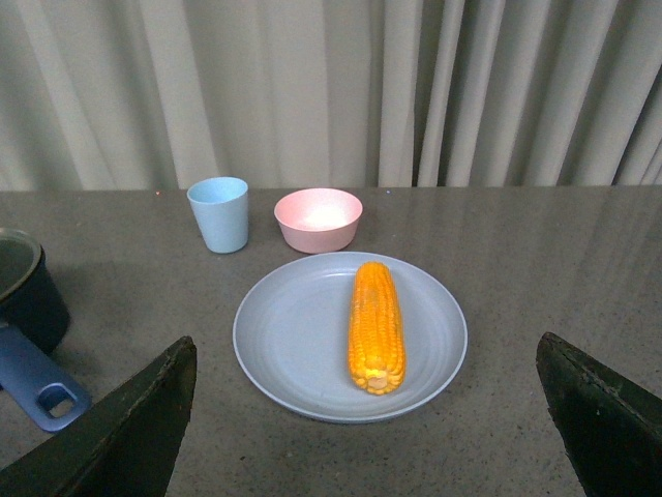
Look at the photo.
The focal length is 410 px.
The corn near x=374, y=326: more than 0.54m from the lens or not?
No.

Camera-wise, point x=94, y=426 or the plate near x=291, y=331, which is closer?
point x=94, y=426

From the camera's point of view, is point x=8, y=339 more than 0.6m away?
No.

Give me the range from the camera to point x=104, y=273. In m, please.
0.514

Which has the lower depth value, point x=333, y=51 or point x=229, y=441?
point x=229, y=441

